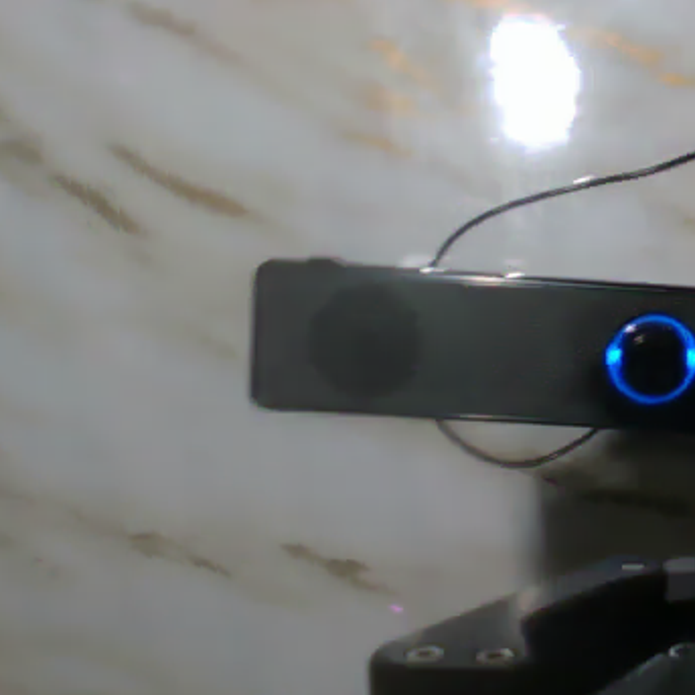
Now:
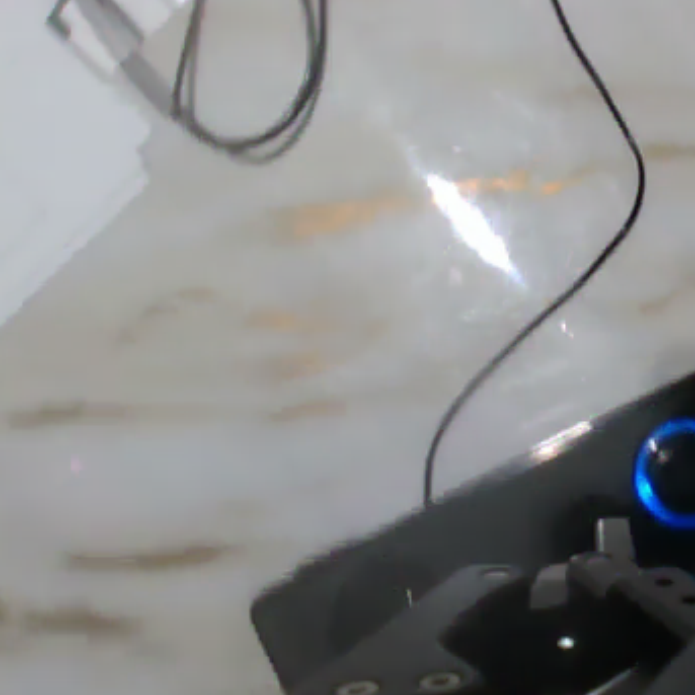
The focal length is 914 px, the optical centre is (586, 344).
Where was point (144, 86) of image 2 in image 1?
out of view
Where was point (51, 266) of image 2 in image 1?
out of view
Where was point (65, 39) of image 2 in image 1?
out of view
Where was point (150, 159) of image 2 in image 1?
out of view
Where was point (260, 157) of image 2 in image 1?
out of view
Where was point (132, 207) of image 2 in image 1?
out of view
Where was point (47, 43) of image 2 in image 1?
out of view
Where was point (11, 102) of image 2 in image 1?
out of view
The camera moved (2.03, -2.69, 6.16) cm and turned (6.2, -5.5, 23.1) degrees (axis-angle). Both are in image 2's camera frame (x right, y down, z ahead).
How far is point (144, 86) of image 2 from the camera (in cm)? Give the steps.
In image 1: out of view, so can't triangulate
Depth ≈ 35.3 cm
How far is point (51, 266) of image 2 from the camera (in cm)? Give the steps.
In image 1: out of view, so can't triangulate
Depth ≈ 35.3 cm
